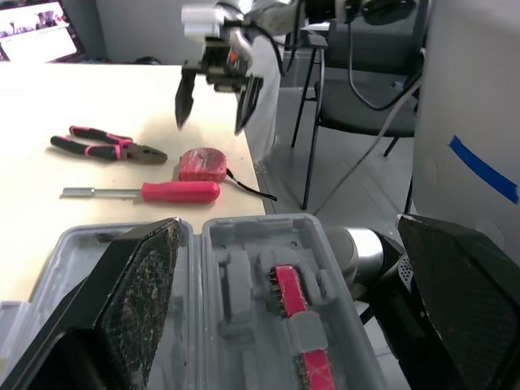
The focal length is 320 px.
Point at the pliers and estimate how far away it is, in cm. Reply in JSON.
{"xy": [122, 149], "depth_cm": 40.7}
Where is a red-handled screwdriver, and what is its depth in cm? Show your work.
Pixel: (174, 191)
Opposite edges: (62, 192), (219, 192)
Apparent span = 219 - 62 = 157 px
Physical span ≈ 17.2 cm
Depth = focal length · physical span / apparent span = 320 · 17.2 / 157 = 35.1 cm
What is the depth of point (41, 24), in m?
0.901
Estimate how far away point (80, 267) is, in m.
0.267
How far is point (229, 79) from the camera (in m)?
0.378
